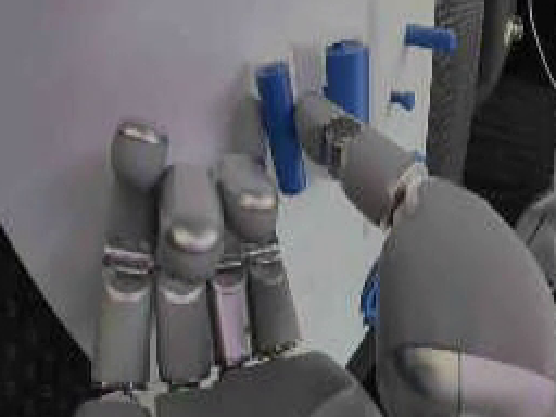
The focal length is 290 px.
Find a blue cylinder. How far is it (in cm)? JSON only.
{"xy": [348, 81], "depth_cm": 14.9}
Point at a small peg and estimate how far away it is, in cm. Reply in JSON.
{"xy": [424, 35], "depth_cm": 22.6}
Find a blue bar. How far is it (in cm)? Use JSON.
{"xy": [285, 127], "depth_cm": 13.9}
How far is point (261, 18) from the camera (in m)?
0.134
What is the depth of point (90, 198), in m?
0.093
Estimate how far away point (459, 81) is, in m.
0.463
